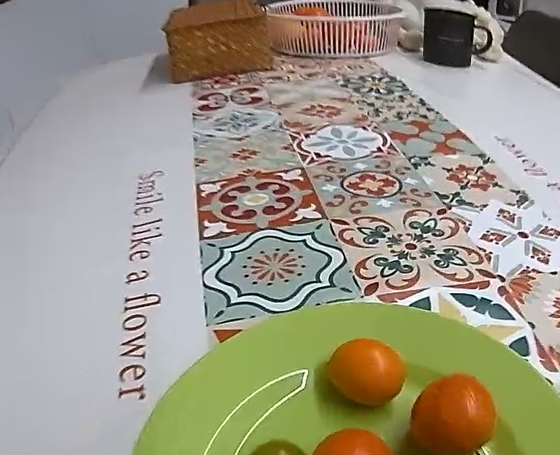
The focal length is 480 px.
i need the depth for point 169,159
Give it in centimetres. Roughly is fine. Around 49 centimetres.
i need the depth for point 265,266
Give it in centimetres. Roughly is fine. Around 33 centimetres.
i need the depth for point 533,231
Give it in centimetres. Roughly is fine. Around 35 centimetres.
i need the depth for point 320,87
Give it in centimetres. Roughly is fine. Around 64 centimetres.
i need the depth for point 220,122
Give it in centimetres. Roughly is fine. Around 56 centimetres.
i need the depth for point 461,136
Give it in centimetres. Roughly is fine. Around 50 centimetres.
